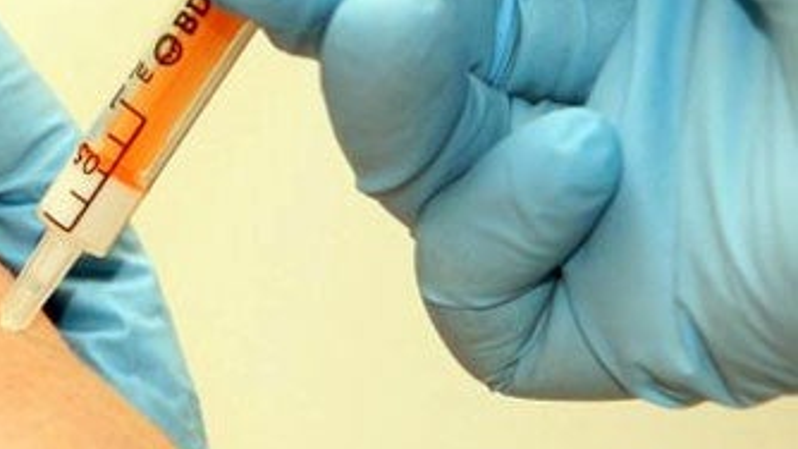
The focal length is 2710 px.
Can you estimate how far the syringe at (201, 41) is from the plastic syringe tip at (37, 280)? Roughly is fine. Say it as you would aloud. Three centimetres.
